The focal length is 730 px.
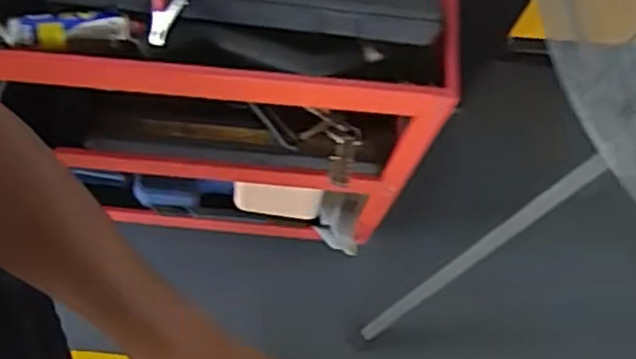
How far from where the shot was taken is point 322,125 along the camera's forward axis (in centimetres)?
116.3

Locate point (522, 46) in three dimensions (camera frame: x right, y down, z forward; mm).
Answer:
(458, -300, 1709)

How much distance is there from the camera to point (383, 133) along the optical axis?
3.861 feet

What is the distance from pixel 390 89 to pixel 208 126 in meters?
0.384

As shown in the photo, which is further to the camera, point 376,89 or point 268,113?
point 268,113

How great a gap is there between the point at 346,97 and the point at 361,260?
74.9 cm

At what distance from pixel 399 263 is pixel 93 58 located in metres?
0.885

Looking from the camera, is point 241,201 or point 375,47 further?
point 241,201

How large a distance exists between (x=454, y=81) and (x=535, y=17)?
0.820 meters

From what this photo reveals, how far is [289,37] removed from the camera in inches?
35.59

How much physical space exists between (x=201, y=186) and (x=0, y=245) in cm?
99.4

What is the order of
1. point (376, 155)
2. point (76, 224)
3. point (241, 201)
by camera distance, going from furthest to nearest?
point (241, 201)
point (376, 155)
point (76, 224)

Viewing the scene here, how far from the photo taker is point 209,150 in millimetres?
1161

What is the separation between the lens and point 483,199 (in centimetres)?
154.8

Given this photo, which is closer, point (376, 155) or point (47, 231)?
point (47, 231)

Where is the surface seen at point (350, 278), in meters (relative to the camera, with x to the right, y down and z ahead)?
(0.069, 0.216, 1.596)

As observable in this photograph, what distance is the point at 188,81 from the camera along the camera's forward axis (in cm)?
88.5

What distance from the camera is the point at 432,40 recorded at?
886 millimetres

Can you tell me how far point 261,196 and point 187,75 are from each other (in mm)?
532

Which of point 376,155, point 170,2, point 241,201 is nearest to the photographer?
point 170,2

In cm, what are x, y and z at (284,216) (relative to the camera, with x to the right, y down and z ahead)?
(-6.5, 7.2, 140.5)

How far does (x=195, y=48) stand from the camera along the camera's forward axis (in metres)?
0.884

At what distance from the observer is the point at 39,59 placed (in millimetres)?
871
